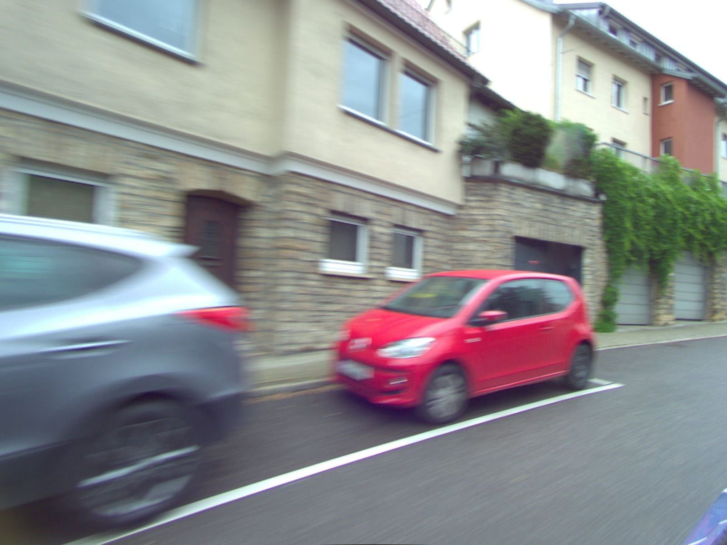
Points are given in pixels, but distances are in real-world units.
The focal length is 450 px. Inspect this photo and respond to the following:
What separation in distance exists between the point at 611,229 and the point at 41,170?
11.4 metres

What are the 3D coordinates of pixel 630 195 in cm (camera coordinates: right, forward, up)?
(657, 1088, 182)

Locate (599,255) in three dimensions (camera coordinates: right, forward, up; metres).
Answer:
(5.81, 10.95, 0.39)

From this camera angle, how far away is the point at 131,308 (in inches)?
100

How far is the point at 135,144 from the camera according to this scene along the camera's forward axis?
5878 mm

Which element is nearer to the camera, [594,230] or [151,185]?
[151,185]

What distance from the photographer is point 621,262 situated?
11.0 m

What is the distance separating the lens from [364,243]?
323 inches

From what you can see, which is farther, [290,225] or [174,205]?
[290,225]

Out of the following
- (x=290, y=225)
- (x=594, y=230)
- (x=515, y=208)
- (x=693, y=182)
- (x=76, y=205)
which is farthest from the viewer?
(x=693, y=182)

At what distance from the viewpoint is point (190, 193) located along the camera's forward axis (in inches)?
262

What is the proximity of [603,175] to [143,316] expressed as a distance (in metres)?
11.5

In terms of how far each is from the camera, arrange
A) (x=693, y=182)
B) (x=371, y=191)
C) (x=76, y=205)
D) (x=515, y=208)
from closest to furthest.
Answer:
(x=76, y=205) < (x=371, y=191) < (x=515, y=208) < (x=693, y=182)

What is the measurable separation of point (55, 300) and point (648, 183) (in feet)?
42.5

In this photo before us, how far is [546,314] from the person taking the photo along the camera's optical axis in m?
5.26

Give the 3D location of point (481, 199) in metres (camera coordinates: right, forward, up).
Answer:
(2.55, 9.61, 1.52)

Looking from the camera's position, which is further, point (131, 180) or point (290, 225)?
point (290, 225)

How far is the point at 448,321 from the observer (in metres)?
4.48

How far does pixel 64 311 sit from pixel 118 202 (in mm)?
3861

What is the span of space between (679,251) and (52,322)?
13939 mm

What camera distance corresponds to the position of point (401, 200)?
8615 mm

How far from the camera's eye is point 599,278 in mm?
10926

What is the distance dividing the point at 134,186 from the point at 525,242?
7.95 m
